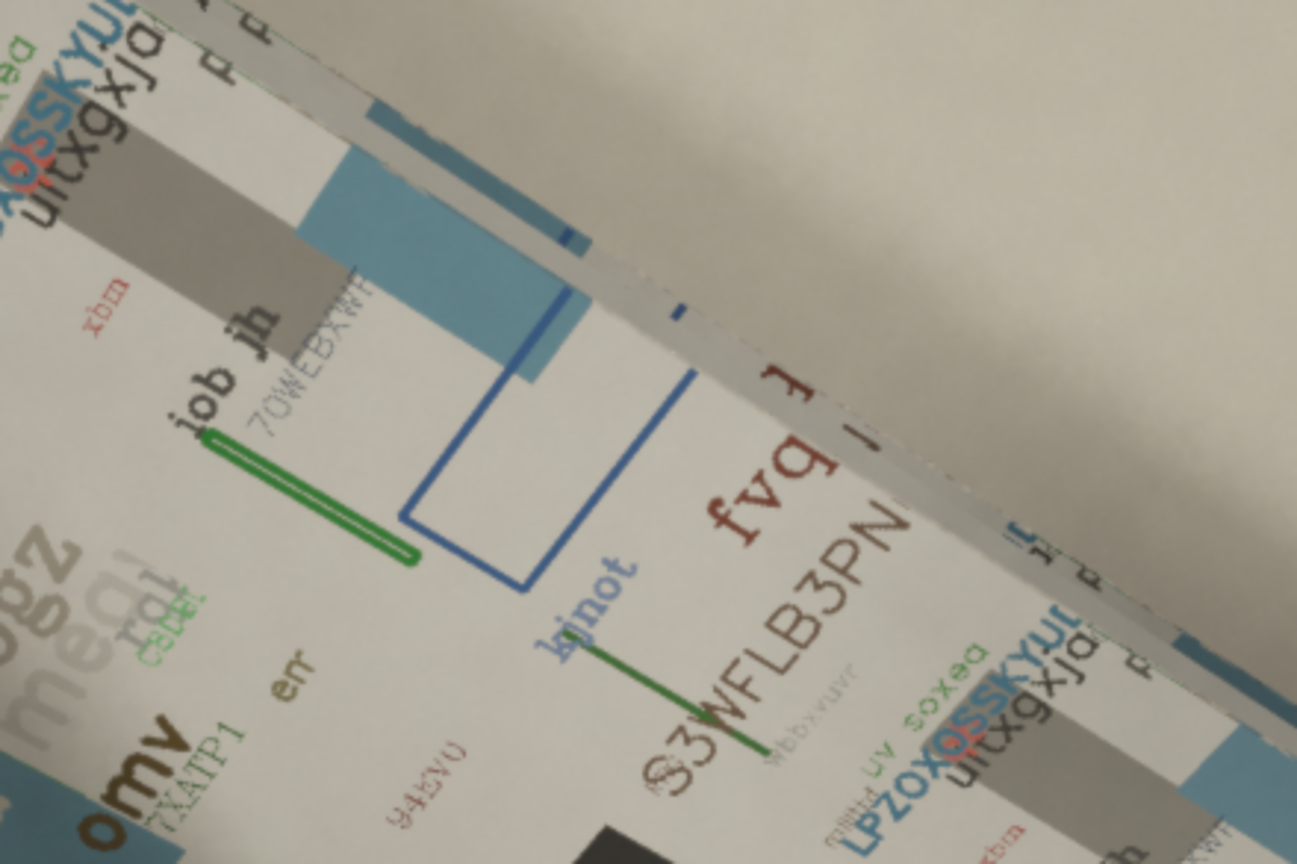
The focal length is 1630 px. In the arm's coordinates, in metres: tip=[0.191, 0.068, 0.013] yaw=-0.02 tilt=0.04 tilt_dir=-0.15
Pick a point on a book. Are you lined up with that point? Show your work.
Book: at (281, 561)
Going straight down, the gripper lands at: (499, 451)
Offset right in the picture: about -0.016 m
Offset up in the picture: about -0.008 m
Picture right, in the arm's axes = (cos(yaw), sin(yaw)) = (cos(-0.02), sin(-0.02)) = (1.000, -0.020)
Picture up, in the arm's axes = (-sin(yaw), cos(yaw)) = (0.020, 1.000)
Move = offset right * picture right + offset up * picture up = -0.016 * (1.000, -0.020) + (-0.008) * (0.020, 1.000) = (-0.016, -0.008) m
Goal = tip + move = (0.191, 0.068) + (-0.016, -0.008) = (0.175, 0.060) m
Length of the move = sqrt((-0.016)^2 + (-0.008)^2) = 0.018 m
Lined up (within 0.02 m)? 0.018 < 0.02, so yes
